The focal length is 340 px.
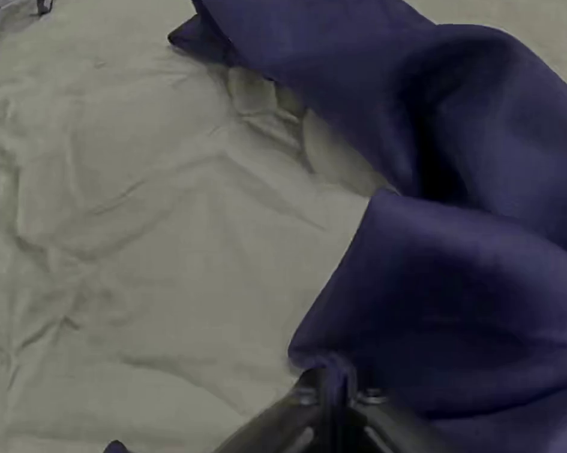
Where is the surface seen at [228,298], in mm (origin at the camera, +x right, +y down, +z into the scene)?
(-19, 25, 117)

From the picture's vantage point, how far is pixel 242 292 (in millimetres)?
118

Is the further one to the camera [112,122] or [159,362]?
[112,122]

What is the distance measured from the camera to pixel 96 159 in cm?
15.9

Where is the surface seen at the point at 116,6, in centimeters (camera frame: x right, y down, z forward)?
(-17.7, -22.0, 27.7)

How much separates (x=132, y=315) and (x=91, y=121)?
12.4 cm

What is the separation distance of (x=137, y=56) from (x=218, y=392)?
0.723 feet

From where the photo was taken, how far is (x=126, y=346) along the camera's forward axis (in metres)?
0.110

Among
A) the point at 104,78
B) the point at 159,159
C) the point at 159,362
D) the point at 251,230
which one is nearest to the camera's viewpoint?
the point at 159,362

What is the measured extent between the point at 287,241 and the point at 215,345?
1.82 inches

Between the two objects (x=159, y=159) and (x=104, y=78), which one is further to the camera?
(x=104, y=78)

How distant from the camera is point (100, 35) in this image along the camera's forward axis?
242 mm

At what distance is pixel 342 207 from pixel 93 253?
0.106 meters

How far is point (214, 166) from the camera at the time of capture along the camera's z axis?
150 millimetres

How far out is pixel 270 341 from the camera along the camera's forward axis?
0.110 meters

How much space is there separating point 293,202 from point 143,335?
77 millimetres

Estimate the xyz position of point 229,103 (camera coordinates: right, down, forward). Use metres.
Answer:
(-0.030, -0.066, 0.175)

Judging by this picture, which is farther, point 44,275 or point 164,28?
point 164,28

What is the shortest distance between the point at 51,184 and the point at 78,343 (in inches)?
3.46

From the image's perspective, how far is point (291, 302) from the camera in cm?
11.5

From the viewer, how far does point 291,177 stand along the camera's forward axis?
0.147m

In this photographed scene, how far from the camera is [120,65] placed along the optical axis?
0.676 feet

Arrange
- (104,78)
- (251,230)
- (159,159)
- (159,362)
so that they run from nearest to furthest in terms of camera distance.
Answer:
(159,362), (251,230), (159,159), (104,78)
